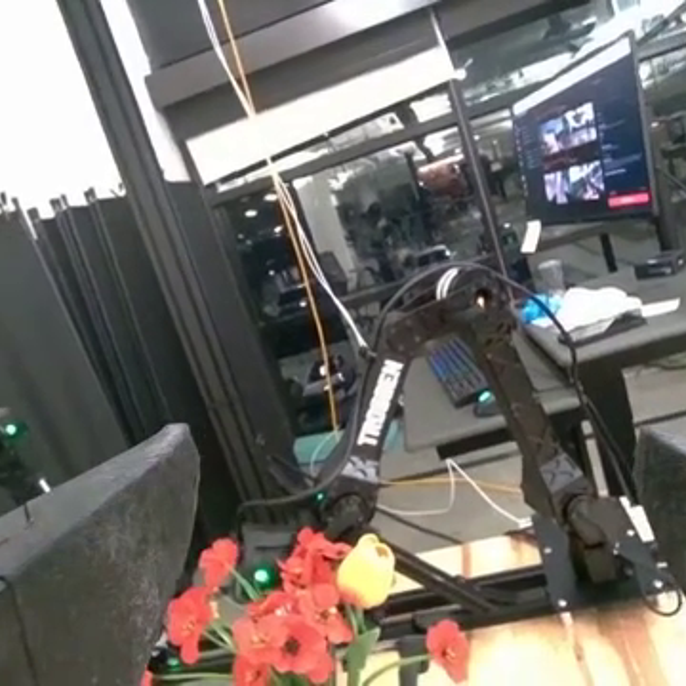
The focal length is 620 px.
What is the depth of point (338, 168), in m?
3.458
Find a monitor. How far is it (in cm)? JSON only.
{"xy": [580, 121], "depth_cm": 123.9}
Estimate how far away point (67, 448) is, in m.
2.358
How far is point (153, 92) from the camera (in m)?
3.368
